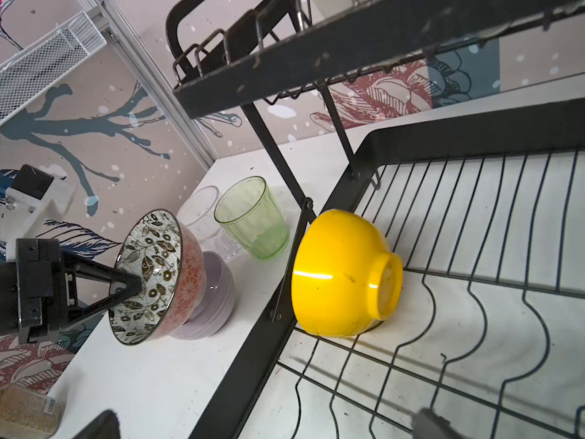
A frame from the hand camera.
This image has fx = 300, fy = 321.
Starting at the jar in the picture, would you move down or up to reach the yellow bowl at (340, 272)? Answer in JSON.
Answer: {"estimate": "up"}
Is the yellow bowl at (340, 272) narrow enough for a parallel gripper with a 130 millimeters stroke? Answer in JSON.
Answer: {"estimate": true}
If the yellow bowl at (340, 272) stays put, which way does the jar go to reach it, right or left? Answer in JSON.
Answer: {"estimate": "right"}
Camera-relative depth: does the jar move closer or farther to get to the yellow bowl at (340, 272)? Answer in JSON.
Answer: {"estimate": "closer"}
